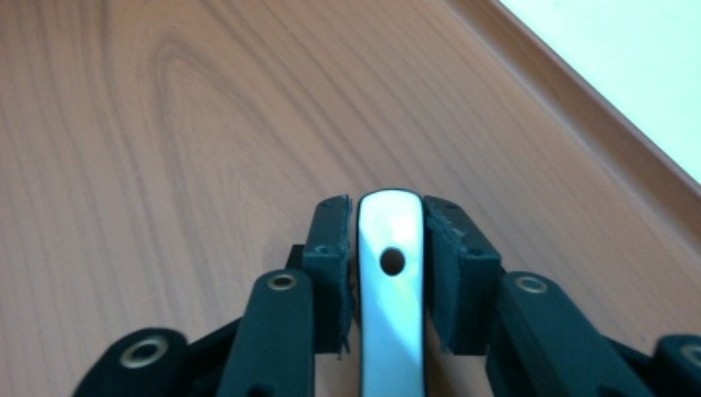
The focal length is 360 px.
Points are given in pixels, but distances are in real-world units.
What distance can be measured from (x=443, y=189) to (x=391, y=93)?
0.044 m

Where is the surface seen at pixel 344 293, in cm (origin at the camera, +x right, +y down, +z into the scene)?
(-0.1, 1.9, 7.2)

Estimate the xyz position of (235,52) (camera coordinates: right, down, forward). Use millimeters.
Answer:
(-48, -61, 150)

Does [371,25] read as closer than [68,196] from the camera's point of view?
No

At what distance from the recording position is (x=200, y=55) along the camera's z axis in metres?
0.151

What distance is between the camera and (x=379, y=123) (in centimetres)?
13.2

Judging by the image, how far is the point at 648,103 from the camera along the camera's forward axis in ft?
0.437

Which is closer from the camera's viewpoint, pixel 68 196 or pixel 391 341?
pixel 391 341

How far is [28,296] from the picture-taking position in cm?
11.4

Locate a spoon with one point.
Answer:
(391, 288)

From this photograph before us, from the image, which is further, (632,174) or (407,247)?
(632,174)

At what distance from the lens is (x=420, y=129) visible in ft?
0.428

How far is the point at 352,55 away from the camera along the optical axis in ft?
0.478

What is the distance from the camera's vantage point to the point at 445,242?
7.6 centimetres

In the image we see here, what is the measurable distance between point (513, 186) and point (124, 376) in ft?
0.376

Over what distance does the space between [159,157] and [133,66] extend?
49mm

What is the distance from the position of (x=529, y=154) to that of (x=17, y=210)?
0.181 meters

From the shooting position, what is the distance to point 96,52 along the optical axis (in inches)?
6.09
